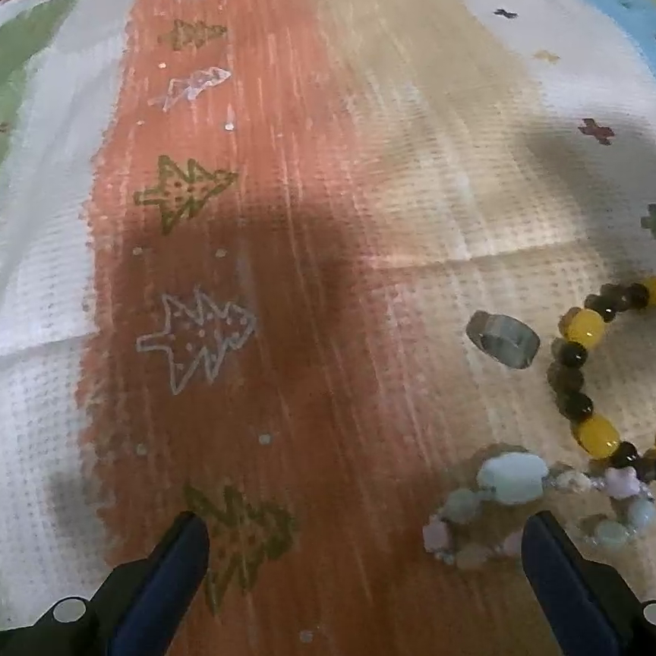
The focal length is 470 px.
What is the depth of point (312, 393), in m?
0.143
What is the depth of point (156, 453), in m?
0.134
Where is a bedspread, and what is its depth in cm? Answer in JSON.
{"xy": [172, 241], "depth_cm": 15.5}
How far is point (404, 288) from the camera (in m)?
0.153
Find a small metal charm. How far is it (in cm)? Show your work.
Location: (501, 337)
Endpoints: (471, 318), (535, 356)
Size in the image = sqrt((535 - 471)**2 + (356 - 318)**2) = 74 px
Physical size ~ 2.5 cm
Distance from the camera = focal length * physical size / size in the image = 470 * 2.5 / 74 = 15.9 cm
